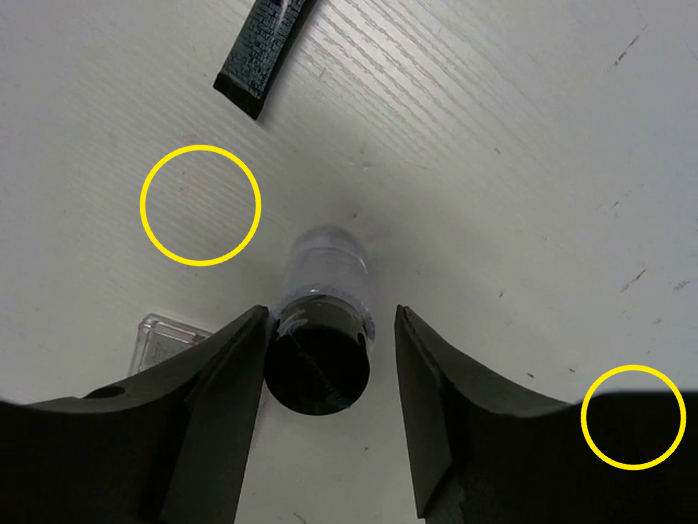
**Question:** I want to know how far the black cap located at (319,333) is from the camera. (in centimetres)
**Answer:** It's about 11.3 cm away.

